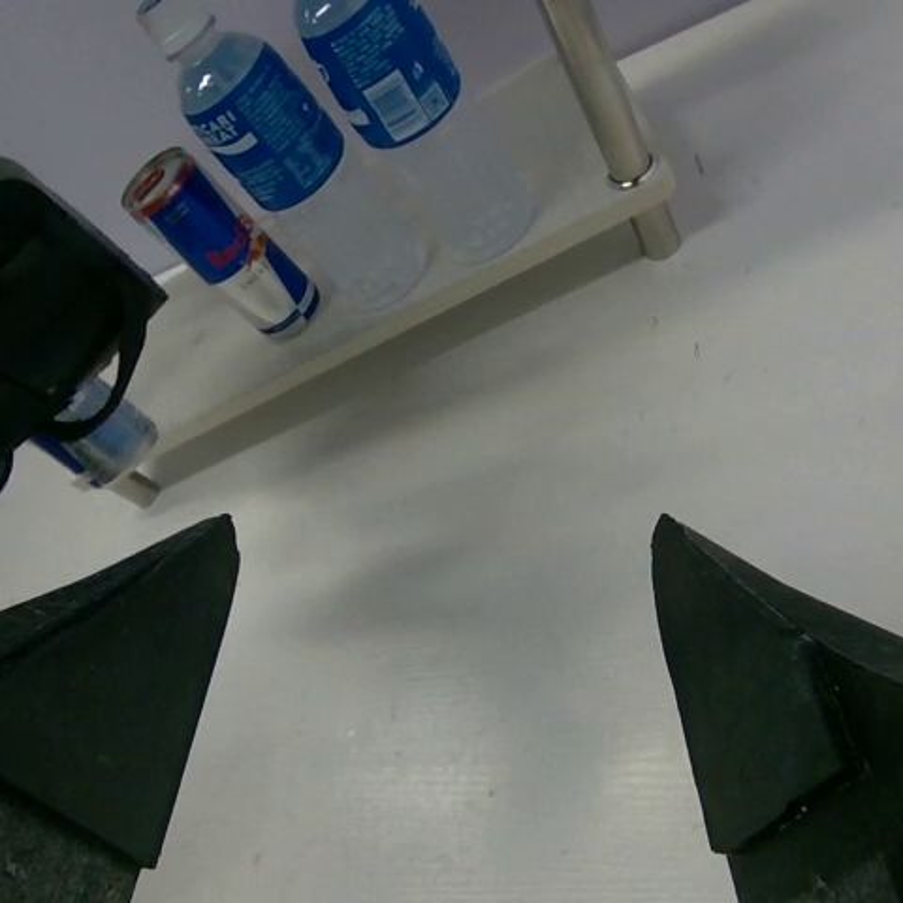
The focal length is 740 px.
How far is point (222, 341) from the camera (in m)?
0.570
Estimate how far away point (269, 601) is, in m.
0.497
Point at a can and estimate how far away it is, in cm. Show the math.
Location: (174, 198)
Opposite edges: (143, 166), (304, 327)
Apparent size = sqrt((304 - 143)^2 + (327 - 166)^2) = 228 px
Actual size ≈ 14.1 cm
Depth = focal length * actual size / apparent size = 740 * 14.1 / 228 = 45.8 cm
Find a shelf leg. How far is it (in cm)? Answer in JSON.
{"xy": [574, 29], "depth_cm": 36.3}
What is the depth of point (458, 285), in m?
0.473
